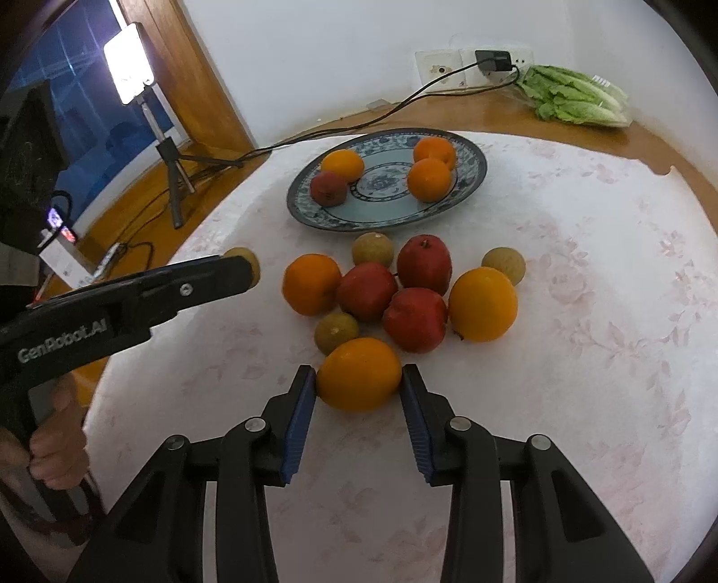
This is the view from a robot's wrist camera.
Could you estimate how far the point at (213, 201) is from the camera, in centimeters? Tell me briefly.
The point at (213, 201) lies at roughly 36.2 centimeters from the camera.
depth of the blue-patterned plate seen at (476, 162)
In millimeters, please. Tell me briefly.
The blue-patterned plate seen at (476, 162) appears at a camera distance of 194 millimeters.
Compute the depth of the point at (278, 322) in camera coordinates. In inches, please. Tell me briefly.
The depth of the point at (278, 322) is 6.8 inches.
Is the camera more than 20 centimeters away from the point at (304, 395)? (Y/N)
N
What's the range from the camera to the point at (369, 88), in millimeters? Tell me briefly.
In camera coordinates, the point at (369, 88) has a depth of 385 millimeters.
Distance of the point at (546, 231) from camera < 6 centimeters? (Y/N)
N
